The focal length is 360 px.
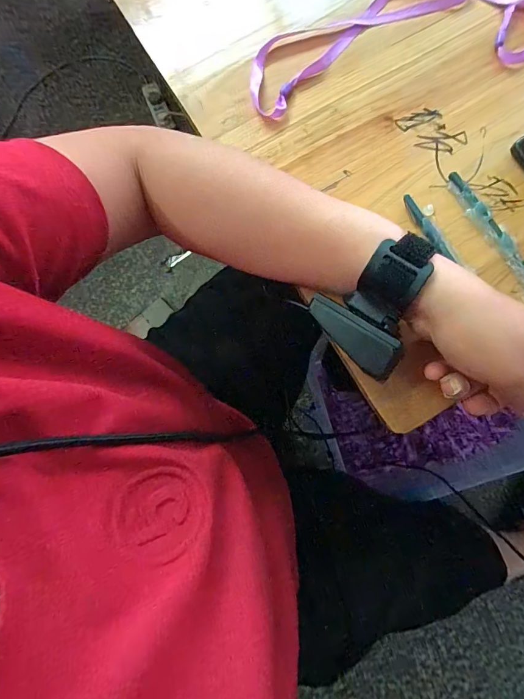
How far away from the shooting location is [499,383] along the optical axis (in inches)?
8.07

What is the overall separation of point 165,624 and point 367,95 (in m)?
0.404

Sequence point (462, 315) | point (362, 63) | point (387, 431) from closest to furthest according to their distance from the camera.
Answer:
point (462, 315) → point (362, 63) → point (387, 431)

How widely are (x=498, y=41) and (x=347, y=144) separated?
185 millimetres

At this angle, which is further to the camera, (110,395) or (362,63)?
(362,63)

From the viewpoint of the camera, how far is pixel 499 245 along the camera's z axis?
0.266m

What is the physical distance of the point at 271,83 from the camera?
30.5 centimetres

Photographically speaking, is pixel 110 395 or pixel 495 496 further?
pixel 495 496

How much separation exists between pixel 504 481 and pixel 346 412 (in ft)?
1.591

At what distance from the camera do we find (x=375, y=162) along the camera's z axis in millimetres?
293

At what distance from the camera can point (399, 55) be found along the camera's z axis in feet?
0.990

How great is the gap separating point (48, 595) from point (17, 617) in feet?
0.037

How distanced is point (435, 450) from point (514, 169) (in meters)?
0.622

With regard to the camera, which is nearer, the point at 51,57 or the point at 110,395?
the point at 110,395

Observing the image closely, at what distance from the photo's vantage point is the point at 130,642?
18.4cm

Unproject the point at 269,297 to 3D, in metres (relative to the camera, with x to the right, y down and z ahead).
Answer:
(0.017, -0.083, 0.525)

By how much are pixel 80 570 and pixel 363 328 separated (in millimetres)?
188

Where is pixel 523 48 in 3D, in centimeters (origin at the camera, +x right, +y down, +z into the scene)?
(25.3, -29.1, 28.3)

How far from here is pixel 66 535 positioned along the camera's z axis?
0.192 metres

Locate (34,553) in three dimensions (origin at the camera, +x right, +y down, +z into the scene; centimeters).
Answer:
(-9.3, 8.3, 18.1)

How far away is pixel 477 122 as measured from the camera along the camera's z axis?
28.4 centimetres

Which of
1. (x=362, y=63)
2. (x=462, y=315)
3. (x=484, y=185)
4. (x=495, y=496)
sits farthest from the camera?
(x=495, y=496)

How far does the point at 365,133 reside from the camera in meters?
0.298
